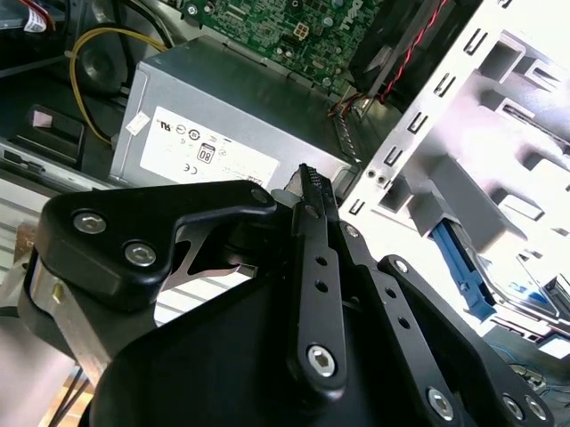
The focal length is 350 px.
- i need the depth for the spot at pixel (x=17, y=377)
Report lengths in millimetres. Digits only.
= 387
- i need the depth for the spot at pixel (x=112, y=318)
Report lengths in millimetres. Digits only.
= 69
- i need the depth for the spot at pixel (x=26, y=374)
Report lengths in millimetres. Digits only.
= 391
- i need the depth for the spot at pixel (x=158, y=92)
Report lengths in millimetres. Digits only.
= 196
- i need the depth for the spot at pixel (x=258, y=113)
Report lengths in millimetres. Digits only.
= 210
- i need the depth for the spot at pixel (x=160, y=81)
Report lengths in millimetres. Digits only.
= 193
